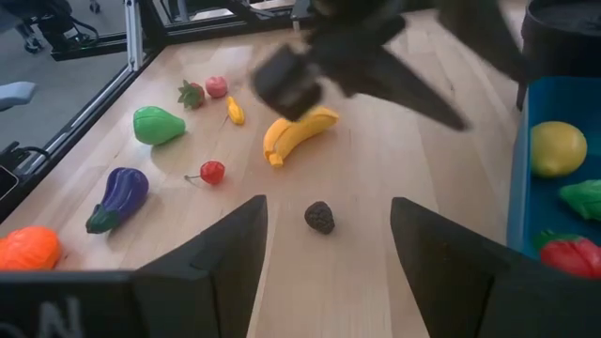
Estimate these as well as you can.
From the fingertips, the distance to the yellow lemon-like fruit at (558, 139) comes to 23.3 cm.
Moving straight along its axis, the tool tip reaches the level of the small dark berry after 13.1 cm.
